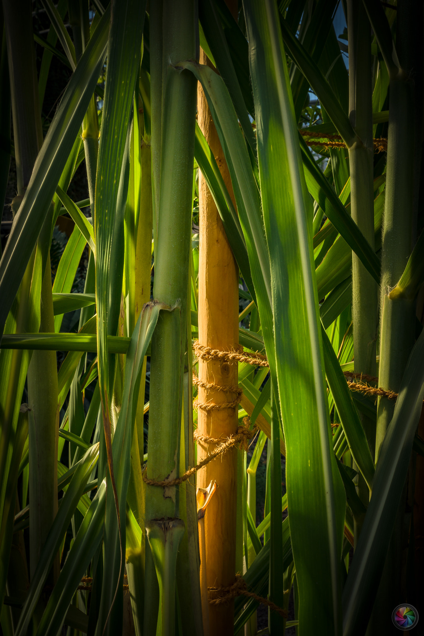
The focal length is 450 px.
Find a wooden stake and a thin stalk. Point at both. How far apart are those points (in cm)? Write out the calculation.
Wooden stake: at (219, 371), depth ≈ 57.7 cm
Thin stalk: at (391, 274), depth ≈ 47.7 cm
Difference across the image ≈ 21.4 cm
Depth difference = 57.7 − 47.7 = 10.0 cm
Distance = √(difference across the image² + depth difference²) = √(21.4² + 10.0²) = 23.6 cm
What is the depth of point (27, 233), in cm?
36.7
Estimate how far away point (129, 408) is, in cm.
36.4
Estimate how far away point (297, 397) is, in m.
0.312
